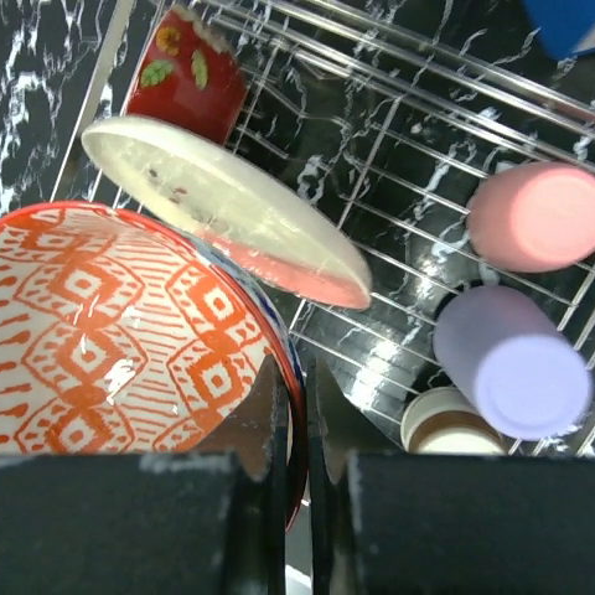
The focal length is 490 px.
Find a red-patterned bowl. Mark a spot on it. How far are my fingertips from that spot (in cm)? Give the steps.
Where the fingertips would meet: at (299, 366), depth: about 14.9 cm
Red-patterned bowl: at (191, 86), depth: about 30.9 cm
Ahead = object depth - fingertip depth = 30.9 - 14.9 = 16.0 cm
Right of the fingertips: about -7.1 cm
Down from the fingertips: about -15.8 cm
Total distance = sqrt(ahead^2 + right^2 + down^2) = sqrt(16.0^2 + (-7.1)^2 + (-15.8)^2) = 23.6 cm
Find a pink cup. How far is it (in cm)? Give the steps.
Location: (541, 216)
Opposite edges: (538, 163), (543, 270)
Size in the image = sqrt((543 - 538)^2 + (270 - 163)^2) = 107 px
Actual size: about 6.1 cm
Distance = focal length * actual size / size in the image = 490 * 6.1 / 107 = 27.9 cm
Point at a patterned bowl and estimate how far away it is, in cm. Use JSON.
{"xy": [94, 331], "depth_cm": 17.2}
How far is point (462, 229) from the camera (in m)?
0.404
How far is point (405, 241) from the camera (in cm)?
41.4
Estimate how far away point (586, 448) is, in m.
0.407
